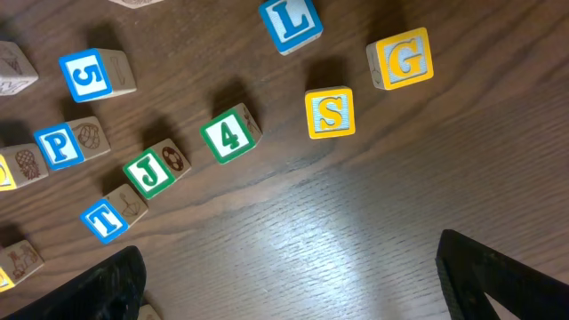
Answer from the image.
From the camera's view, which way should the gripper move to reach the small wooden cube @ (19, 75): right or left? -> left
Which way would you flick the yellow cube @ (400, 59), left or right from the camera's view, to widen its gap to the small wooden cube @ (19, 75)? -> right
